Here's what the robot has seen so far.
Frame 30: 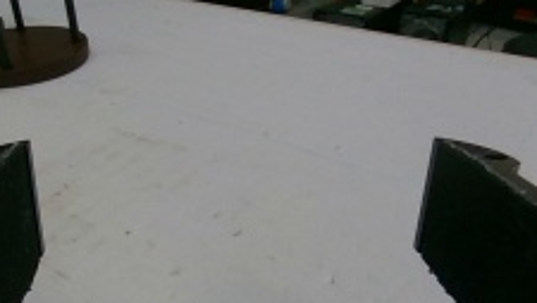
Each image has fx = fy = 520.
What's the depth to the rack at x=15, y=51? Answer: 36 centimeters.
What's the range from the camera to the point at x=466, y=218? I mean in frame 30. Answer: 10 centimeters.
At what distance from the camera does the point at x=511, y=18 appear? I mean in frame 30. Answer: 256 centimeters.
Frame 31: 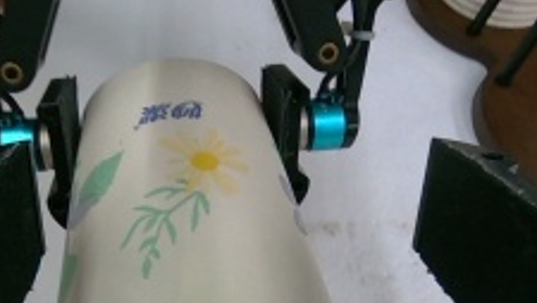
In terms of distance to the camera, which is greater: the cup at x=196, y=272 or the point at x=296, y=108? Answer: The point at x=296, y=108.
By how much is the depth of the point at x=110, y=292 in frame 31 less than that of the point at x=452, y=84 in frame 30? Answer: 26 centimeters.
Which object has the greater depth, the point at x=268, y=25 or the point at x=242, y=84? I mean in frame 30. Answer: The point at x=268, y=25.
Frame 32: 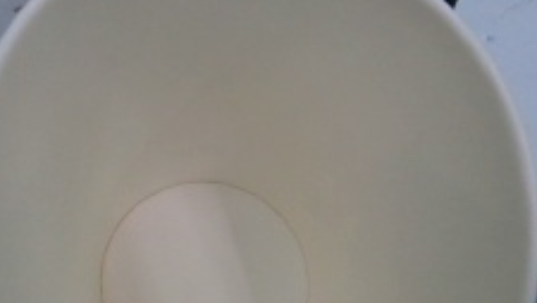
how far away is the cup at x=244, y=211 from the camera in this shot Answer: 12 centimeters.
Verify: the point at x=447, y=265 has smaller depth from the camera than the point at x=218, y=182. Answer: Yes.
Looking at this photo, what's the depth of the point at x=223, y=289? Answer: 11 centimeters.
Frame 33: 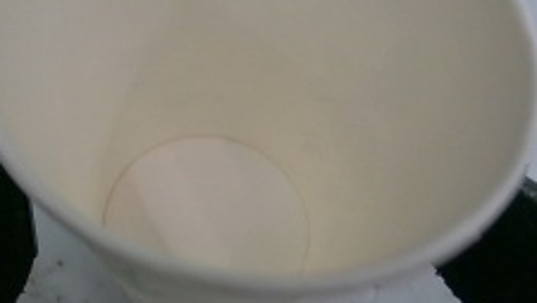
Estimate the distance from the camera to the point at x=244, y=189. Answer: 14 centimeters.
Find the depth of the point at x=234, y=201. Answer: 14 centimeters.
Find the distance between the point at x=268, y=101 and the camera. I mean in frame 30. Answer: 32 centimeters.
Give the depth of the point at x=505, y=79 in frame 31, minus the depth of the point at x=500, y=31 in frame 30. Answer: -218 centimeters.
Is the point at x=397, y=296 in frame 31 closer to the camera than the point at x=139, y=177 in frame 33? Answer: No.
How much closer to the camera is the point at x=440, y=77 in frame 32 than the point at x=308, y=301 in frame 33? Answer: 5 centimeters.
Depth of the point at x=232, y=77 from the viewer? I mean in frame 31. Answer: 14 centimeters.
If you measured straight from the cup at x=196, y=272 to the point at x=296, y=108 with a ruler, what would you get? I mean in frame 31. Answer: 7 centimeters.
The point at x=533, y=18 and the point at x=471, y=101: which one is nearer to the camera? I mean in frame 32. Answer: The point at x=471, y=101.
